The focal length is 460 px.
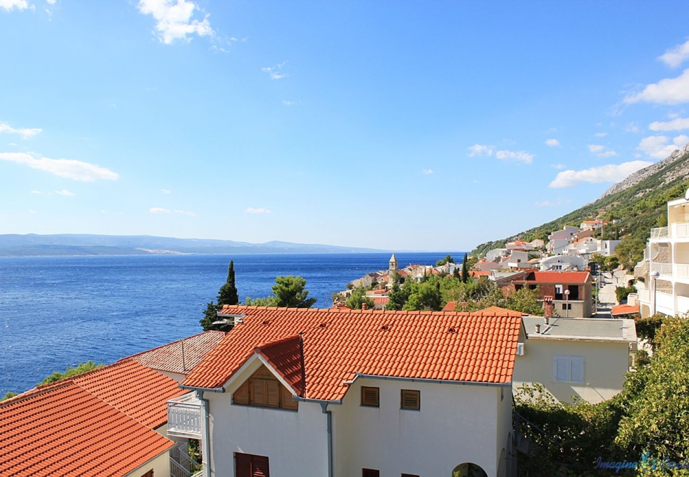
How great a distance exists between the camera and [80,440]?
14742 millimetres

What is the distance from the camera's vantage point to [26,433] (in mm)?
14094

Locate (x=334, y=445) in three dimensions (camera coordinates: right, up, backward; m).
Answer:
(-0.28, -5.60, -12.37)

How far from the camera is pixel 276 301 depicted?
49719 millimetres

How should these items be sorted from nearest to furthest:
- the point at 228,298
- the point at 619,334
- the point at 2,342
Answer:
the point at 619,334 < the point at 228,298 < the point at 2,342

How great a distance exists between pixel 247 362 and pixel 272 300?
38.6 meters

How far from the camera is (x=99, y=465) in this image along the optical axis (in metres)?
13.8

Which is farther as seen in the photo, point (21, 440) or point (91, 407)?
point (91, 407)

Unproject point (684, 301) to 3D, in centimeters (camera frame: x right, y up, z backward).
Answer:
(2078, -384, -2800)

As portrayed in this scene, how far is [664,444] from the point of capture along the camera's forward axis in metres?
10.4

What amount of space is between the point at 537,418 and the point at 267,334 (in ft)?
34.1

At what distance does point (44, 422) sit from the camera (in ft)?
48.8

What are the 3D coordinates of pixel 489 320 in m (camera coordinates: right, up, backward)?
(4.52, -2.57, -14.29)

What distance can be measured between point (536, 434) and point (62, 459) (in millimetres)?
15547

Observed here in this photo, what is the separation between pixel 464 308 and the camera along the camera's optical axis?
47500 millimetres

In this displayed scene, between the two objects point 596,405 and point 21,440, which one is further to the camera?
point 596,405

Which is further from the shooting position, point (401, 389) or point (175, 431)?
point (175, 431)

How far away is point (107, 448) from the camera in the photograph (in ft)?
48.4

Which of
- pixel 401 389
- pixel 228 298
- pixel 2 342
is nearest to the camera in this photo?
pixel 401 389

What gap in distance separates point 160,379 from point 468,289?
47.9 metres

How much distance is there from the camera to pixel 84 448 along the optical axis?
47.1ft

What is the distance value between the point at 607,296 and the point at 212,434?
69.7m

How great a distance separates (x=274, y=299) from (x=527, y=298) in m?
26.2
